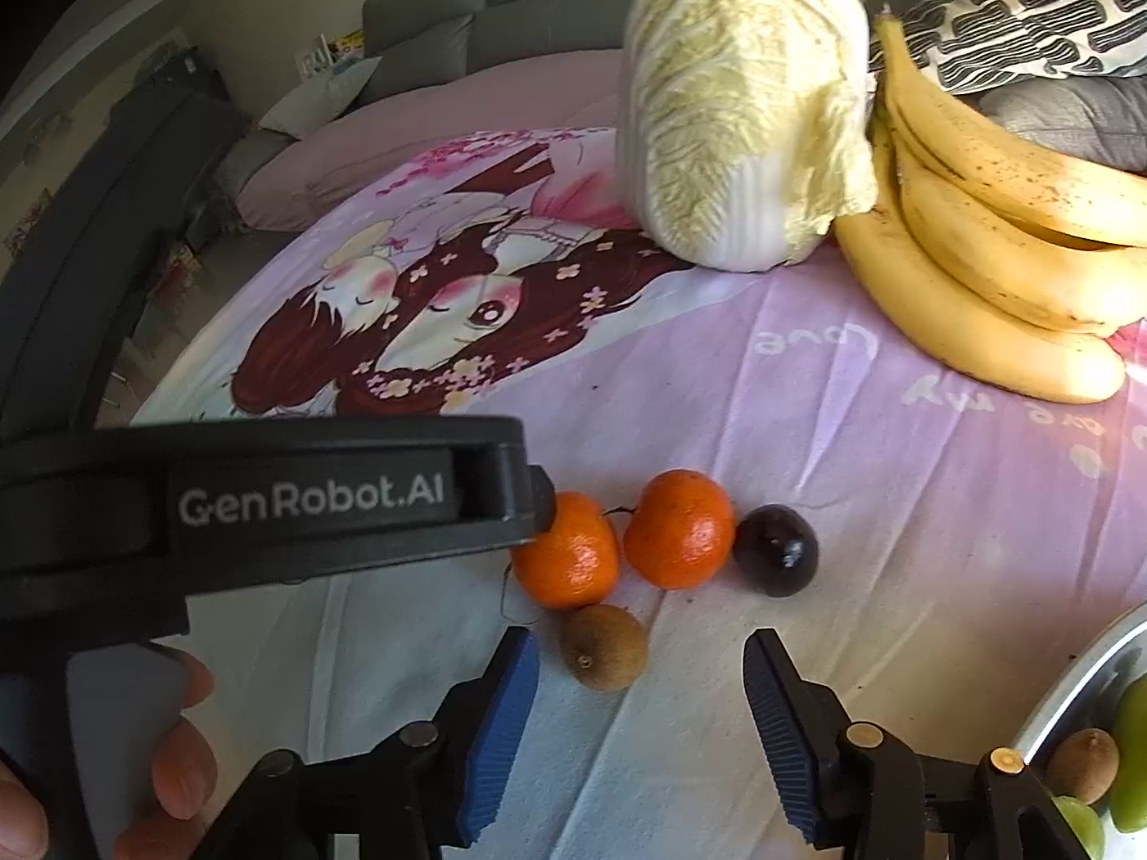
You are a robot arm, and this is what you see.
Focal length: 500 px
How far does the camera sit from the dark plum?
about 142 mm
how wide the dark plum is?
about 25 mm
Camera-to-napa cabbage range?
about 133 mm
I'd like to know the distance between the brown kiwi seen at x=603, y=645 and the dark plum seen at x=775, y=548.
about 56 mm
